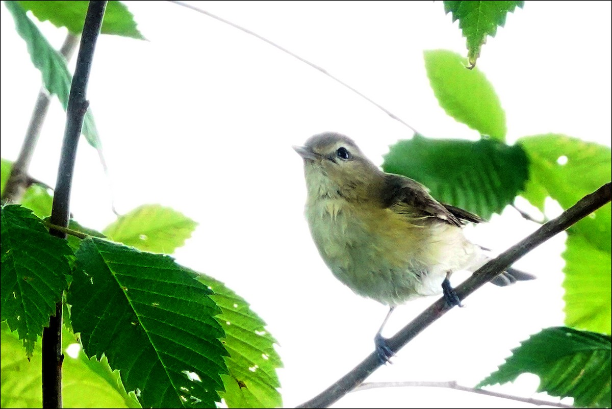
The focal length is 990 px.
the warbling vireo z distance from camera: 39.8cm
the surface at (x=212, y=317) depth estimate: 24.6cm
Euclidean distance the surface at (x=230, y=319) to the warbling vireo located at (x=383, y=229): 14.2cm
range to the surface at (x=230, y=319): 26.7cm
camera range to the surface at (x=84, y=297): 24.1cm
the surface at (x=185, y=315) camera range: 24.3cm
